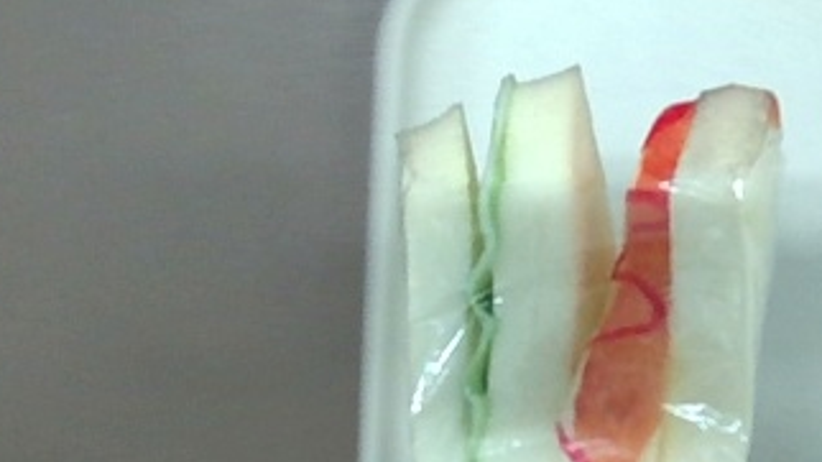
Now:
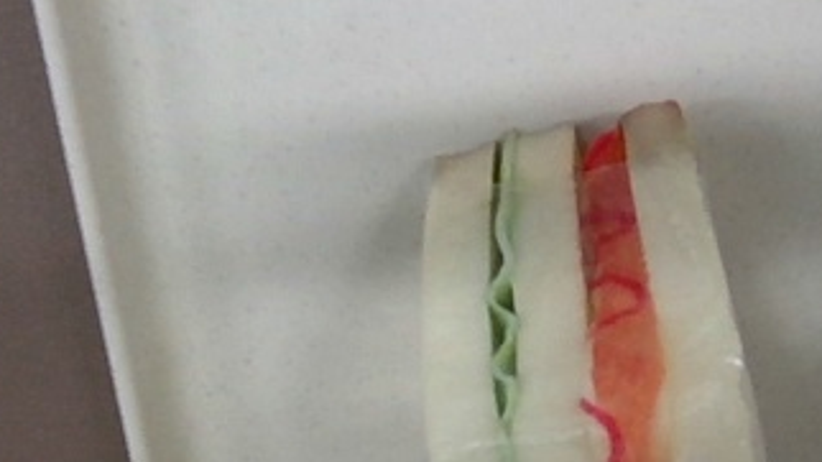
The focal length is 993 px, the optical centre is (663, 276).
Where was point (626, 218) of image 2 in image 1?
moved
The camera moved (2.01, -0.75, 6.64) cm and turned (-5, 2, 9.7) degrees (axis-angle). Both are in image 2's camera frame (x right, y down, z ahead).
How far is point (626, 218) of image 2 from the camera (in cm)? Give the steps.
Same point in image 1: it moved, so can't triangulate
Estimated depth: about 15.5 cm
